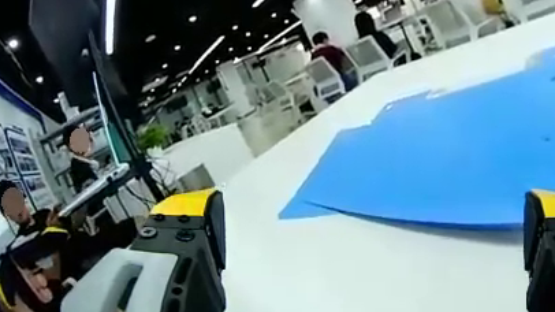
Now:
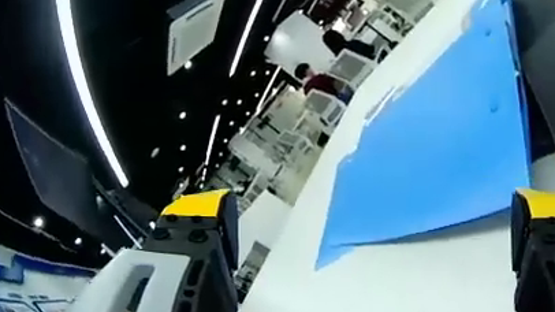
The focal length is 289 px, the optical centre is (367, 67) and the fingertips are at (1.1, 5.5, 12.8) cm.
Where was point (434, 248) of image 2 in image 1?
[433, 241]
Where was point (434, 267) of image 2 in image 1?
[429, 257]
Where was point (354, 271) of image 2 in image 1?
[330, 235]
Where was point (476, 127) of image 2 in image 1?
[513, 151]
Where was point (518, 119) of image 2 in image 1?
out of view
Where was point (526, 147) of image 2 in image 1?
out of view
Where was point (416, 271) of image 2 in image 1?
[407, 256]
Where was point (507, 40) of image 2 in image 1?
out of view
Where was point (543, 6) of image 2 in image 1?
out of view
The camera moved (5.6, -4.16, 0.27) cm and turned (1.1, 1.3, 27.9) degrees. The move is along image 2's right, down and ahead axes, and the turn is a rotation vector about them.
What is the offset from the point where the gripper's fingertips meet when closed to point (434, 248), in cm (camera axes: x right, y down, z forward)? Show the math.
Same point in image 1: (433, 241)
Lens distortion: too large to triangulate
Depth ~ 19.5 cm
Right of the camera ~ 5.3 cm
Down from the camera ~ 14.6 cm
From the fingertips = (right, down, depth) - fingertips = (5.3, 14.6, 19.5) - (1.1, 5.5, 12.8) = (4.2, 9.1, 6.7) cm
Between the fingers? no
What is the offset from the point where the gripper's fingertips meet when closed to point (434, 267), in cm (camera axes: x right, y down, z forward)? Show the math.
Same point in image 1: (429, 257)
Lens distortion: too large to triangulate
Depth ~ 17.7 cm
Right of the camera ~ 5.0 cm
Down from the camera ~ 15.2 cm
From the fingertips = (right, down, depth) - fingertips = (5.0, 15.2, 17.7) - (1.1, 5.5, 12.8) = (3.9, 9.7, 4.9) cm
Between the fingers? no
